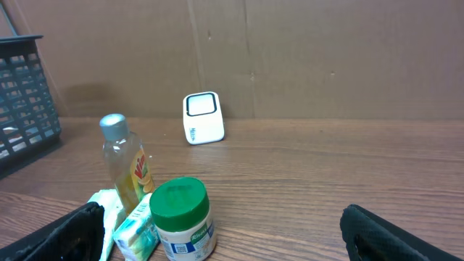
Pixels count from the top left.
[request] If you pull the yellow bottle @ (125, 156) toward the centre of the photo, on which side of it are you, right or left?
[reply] right
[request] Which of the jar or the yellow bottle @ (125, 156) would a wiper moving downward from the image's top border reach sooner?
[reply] the yellow bottle
